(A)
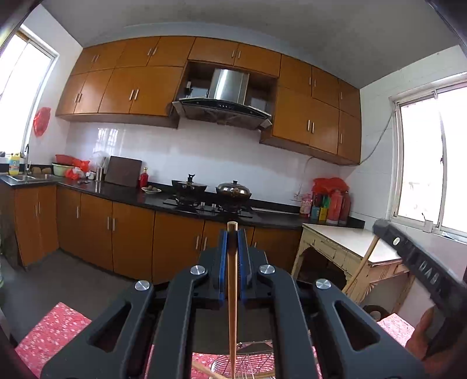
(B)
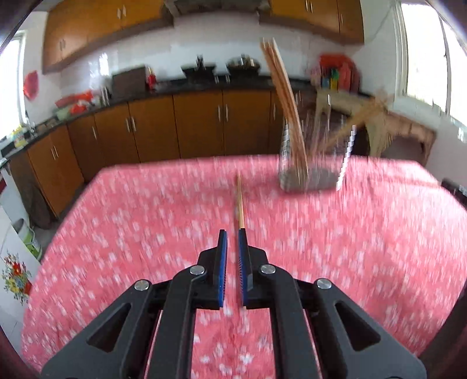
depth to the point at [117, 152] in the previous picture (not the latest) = 1.67 metres
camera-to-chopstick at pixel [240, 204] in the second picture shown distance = 0.29 metres
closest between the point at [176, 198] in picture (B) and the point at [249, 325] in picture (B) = The point at [249, 325] in picture (B)
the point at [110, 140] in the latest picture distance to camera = 1.26 metres
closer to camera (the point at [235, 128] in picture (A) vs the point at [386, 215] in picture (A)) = The point at [386, 215] in picture (A)
